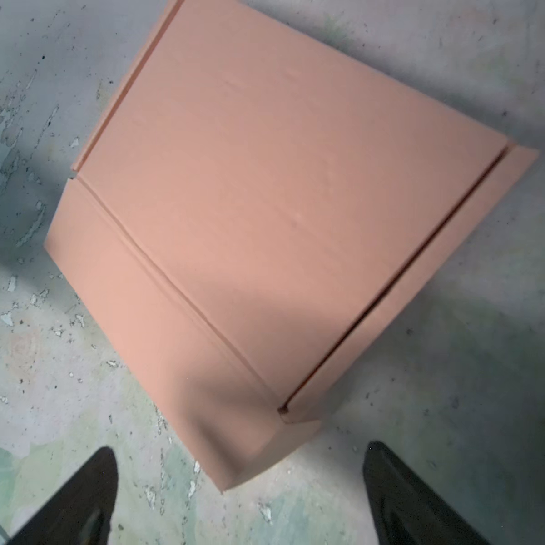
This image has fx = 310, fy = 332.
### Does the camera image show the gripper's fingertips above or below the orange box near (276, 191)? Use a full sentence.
In the camera image, the gripper's fingertips are below the orange box near (276, 191).

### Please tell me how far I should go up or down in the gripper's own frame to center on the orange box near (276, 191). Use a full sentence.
In the gripper's frame, the vertical correction needed to align with the orange box near (276, 191) is 6.7 cm up.

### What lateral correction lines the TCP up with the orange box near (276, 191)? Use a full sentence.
Compared with the fingertips, the orange box near (276, 191) sits off to the side by 1.5 cm right.

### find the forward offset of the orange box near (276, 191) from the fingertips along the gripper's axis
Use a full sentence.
The approach depth from the fingertips to the orange box near (276, 191) is about 4.5 cm.

